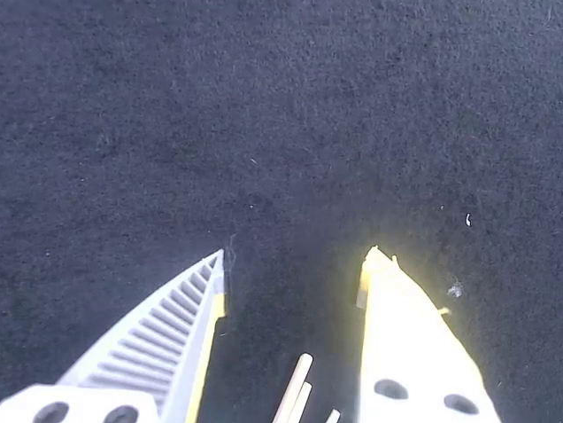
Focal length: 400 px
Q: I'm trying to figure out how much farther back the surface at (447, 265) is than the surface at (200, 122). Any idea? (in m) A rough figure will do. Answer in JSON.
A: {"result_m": 0.05}
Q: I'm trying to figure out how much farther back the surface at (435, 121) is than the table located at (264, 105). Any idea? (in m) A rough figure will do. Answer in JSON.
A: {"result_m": 0.03}
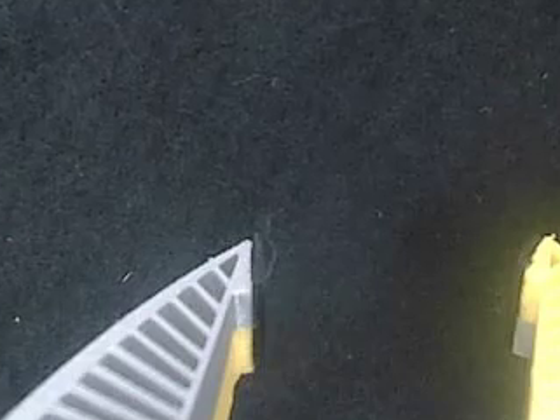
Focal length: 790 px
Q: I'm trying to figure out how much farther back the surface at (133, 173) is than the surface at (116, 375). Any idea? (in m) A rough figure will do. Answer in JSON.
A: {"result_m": 0.08}
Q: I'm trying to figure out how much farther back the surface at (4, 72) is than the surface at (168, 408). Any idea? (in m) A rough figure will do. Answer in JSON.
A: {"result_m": 0.08}
